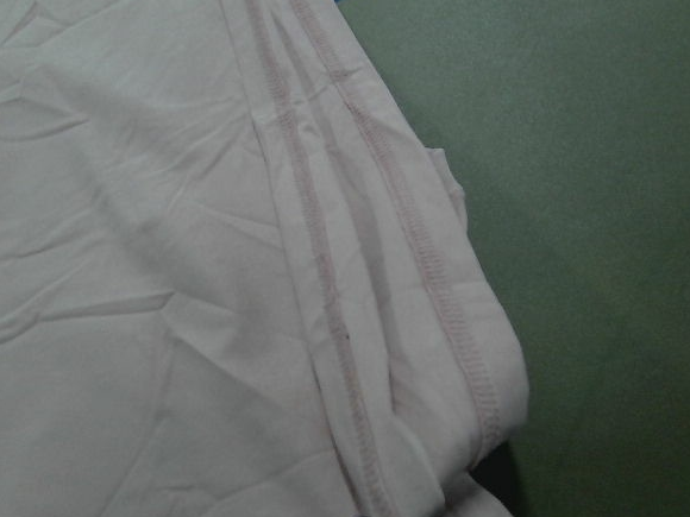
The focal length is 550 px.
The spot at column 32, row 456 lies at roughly 24 cm from the camera.
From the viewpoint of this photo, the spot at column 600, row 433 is 19 cm away.
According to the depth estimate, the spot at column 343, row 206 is 22 cm from the camera.
